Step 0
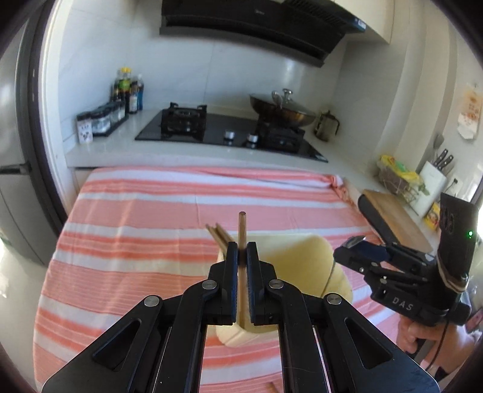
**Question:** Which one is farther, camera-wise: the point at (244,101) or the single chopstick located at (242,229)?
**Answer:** the point at (244,101)

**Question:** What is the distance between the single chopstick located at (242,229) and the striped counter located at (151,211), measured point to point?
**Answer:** about 31.5 cm

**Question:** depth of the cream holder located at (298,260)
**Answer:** about 25.8 cm

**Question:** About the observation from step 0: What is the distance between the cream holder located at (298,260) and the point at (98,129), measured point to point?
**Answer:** about 71.6 cm

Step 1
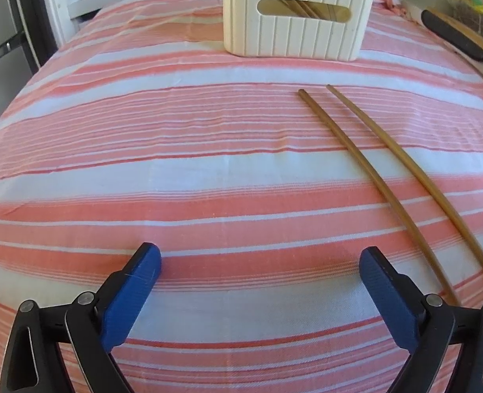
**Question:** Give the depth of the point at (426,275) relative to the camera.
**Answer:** about 10.1 cm

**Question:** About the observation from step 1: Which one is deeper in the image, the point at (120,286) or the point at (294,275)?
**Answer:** the point at (294,275)

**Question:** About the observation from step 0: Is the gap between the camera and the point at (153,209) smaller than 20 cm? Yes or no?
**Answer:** no

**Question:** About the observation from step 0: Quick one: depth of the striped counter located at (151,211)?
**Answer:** about 38.1 cm

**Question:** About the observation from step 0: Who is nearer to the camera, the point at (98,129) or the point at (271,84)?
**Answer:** the point at (98,129)

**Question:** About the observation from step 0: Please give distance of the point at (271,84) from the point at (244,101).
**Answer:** about 18.9 cm

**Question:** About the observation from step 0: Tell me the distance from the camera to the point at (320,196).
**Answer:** about 58.1 cm

